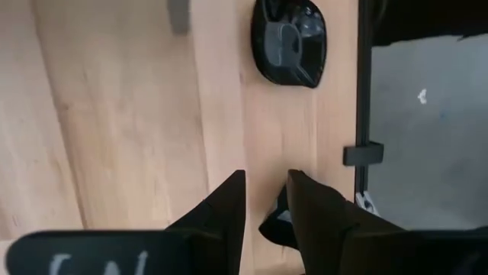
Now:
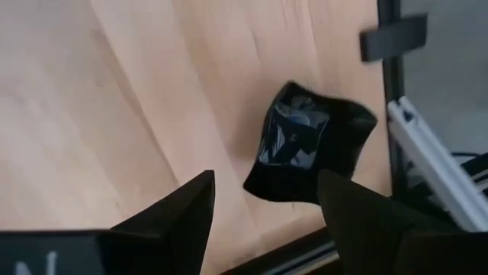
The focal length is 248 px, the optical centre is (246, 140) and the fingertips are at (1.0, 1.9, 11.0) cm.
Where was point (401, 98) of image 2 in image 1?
[364, 191]
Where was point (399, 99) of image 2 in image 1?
[363, 192]
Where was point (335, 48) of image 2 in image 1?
[328, 154]
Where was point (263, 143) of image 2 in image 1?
[276, 202]
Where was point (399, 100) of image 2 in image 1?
[363, 192]
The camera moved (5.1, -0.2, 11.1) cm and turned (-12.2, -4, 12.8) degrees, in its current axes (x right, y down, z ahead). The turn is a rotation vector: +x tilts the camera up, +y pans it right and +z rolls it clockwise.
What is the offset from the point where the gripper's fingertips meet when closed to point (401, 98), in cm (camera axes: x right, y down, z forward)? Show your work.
Same point in image 1: (364, 191)
Lens distortion: small, but the point shifts too little to triangulate reliably
Depth ~ 22.2 cm
Right of the camera ~ 14.1 cm
Down from the camera ~ -3.8 cm
Offset = (right, down, depth) - fingertips = (14.1, -3.8, 22.2) - (1.0, 1.9, 11.0) = (13.1, -5.7, 11.2) cm
Between the fingers? no
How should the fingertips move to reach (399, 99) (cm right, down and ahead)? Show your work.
Same point in image 1: (363, 192)
Lens distortion: small, but the point shifts too little to triangulate reliably
Depth ~ 22.2 cm
Right of the camera ~ 13.9 cm
Down from the camera ~ -3.7 cm
Offset = (right, down, depth) - fingertips = (13.9, -3.7, 22.2) - (1.0, 1.9, 11.0) = (12.9, -5.6, 11.2) cm
Between the fingers? no
